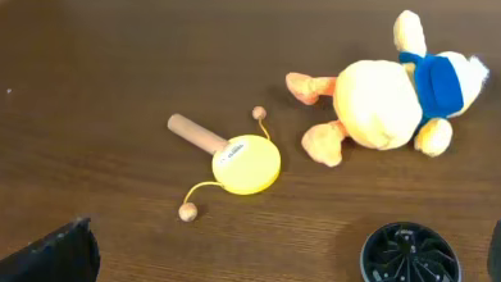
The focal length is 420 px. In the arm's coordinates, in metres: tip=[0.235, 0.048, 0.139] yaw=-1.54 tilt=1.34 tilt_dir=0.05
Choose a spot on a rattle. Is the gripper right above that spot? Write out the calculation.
Rattle: pixel (247, 154)
Spot straight below the gripper: below the picture
Error right in the picture ≈ -0.047 m
Error up in the picture ≈ 0.160 m
Picture right, in the arm's axes = (cos(yaw), sin(yaw)) = (cos(-1.54), sin(-1.54)) = (0.031, -1.000)
Picture up, in the arm's axes = (-sin(yaw), cos(yaw)) = (1.000, 0.031)
Move = error right × picture right + error up × picture up = -0.047 × (0.031, -1.000) + 0.160 × (1.000, 0.031) = (0.159, 0.052) m
Goal = tip + move = (0.235, 0.048) + (0.159, 0.052) = (0.394, 0.100) m
Distance to move = √(0.159² + 0.052²) = 0.167 m
Lined up (within 0.02 m)? 0.167 ≥ 0.02, so no
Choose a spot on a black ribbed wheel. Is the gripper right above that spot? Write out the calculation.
Black ribbed wheel: pixel (410, 265)
Spot straight below the gripper: below the picture
Error right in the picture ≈ 0.051 m
Error up in the picture ≈ 0.060 m
Picture right, in the arm's axes = (cos(yaw), sin(yaw)) = (cos(-1.54), sin(-1.54)) = (0.031, -1.000)
Picture up, in the arm's axes = (-sin(yaw), cos(yaw)) = (1.000, 0.031)
Move = error right × picture right + error up × picture up = 0.051 × (0.031, -1.000) + 0.060 × (1.000, 0.031) = (0.062, -0.049) m
Goal = tip + move = (0.235, 0.048) + (0.062, -0.049) = (0.297, -0.001) m
Distance to move = √(0.062² + (-0.049)²) = 0.079 m
Lined up (within 0.02 m)? 0.079 ≥ 0.02, so no
